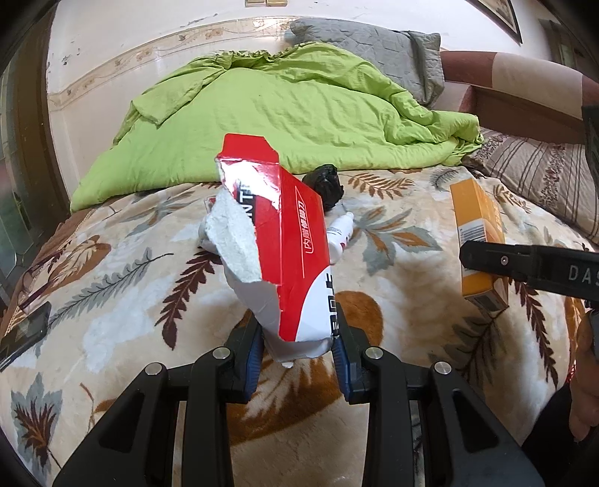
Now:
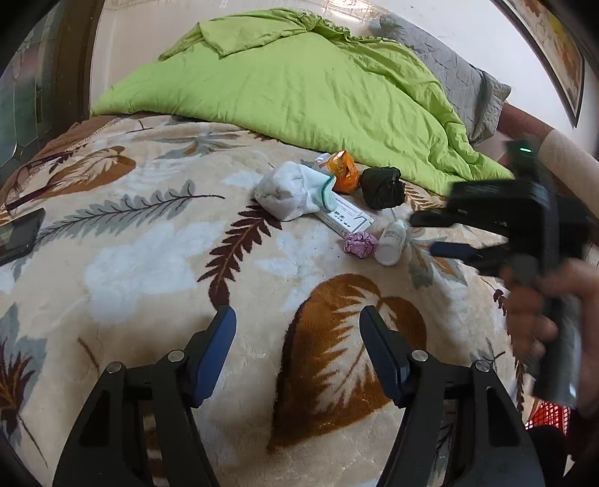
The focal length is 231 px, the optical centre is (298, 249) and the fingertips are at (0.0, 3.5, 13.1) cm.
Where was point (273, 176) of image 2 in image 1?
[204, 221]
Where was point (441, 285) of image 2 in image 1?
[406, 261]
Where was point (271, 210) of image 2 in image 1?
[212, 250]
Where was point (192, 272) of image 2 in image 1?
[150, 320]
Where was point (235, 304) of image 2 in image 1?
[181, 337]
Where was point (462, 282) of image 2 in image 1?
[435, 248]
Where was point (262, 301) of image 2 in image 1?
[204, 330]
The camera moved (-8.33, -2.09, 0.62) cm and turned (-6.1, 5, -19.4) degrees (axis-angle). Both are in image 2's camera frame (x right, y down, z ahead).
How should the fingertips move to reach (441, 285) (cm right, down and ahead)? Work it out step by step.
Match in image 1: (406, 261)
Lens distortion: too large to triangulate
Depth by eye ~ 24.2 cm
Right of the camera ~ 17.6 cm
Down from the camera ~ 4.4 cm
From the fingertips = (right, down, depth) - fingertips = (17.6, 4.4, 24.2) - (0.0, 3.5, 13.1) = (17.6, 0.9, 11.1) cm
Would closing now pinch that exact spot? no
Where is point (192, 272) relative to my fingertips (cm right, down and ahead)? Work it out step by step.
Match in image 1: (150, 320)
Lens distortion: too large to triangulate
Depth by eye ~ 15.9 cm
Right of the camera ~ -7.9 cm
Down from the camera ~ 1.7 cm
From the fingertips = (right, down, depth) - fingertips = (-7.9, 1.7, 15.9) - (0.0, 3.5, 13.1) = (-7.9, -1.8, 2.8) cm
Would closing now pinch that exact spot? no
